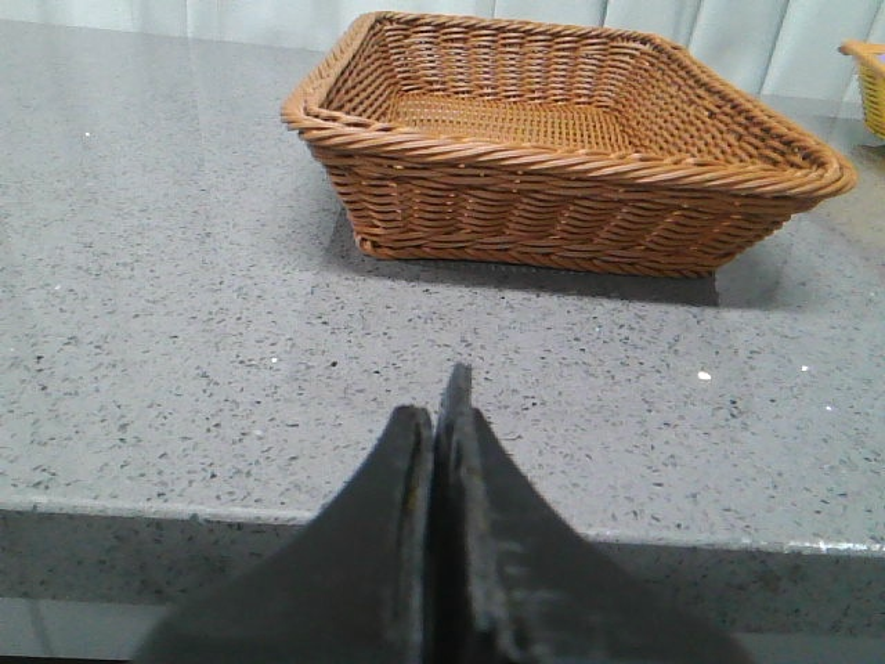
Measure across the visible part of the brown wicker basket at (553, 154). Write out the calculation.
Actual span ≈ 23.0 cm
Opposite edges: (290, 129), (849, 163)
Span in pixels = √((849 − 290)² + (163 − 129)²) = 560 px
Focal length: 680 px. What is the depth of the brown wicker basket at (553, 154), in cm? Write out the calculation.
Depth = focal length × actual span ÷ span in pixels = 680 × 23.0 ÷ 560 = 27.9 cm
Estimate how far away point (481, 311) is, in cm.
28.3
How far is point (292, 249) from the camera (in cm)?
31.6
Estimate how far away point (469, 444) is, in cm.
10.0
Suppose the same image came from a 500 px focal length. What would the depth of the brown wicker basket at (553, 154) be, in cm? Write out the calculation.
Depth = focal length × actual span ÷ span in pixels = 500 × 23.0 ÷ 560 = 20.5 cm
